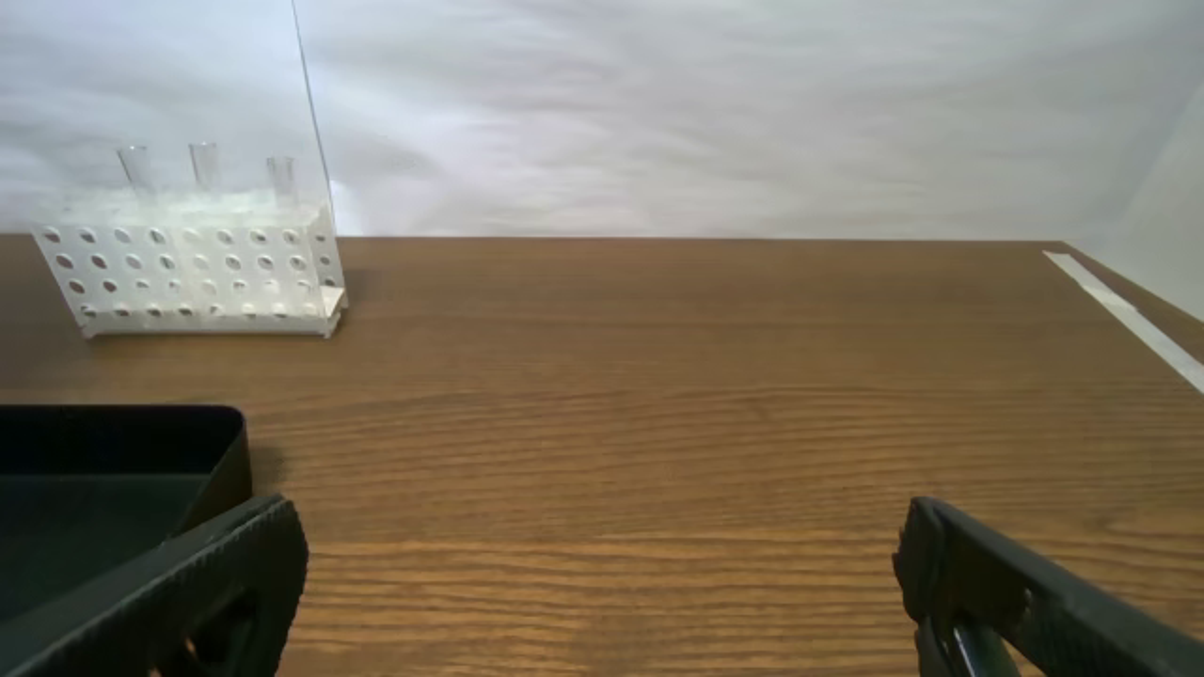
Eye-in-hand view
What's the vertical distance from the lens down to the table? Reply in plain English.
It's 24.9cm up.
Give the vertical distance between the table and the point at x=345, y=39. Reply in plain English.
It's 17.9cm up.
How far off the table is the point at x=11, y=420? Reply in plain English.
Its height is 3.7cm.
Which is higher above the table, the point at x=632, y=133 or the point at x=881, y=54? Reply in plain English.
It's the point at x=881, y=54.
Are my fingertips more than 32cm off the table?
Nope
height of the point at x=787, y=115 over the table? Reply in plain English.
It's 12.6cm up.
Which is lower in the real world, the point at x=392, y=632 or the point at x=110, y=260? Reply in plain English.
The point at x=392, y=632 is lower.
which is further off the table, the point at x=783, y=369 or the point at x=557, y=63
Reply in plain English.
The point at x=557, y=63 is higher.
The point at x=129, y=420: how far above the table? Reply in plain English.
It's 3.7cm up.
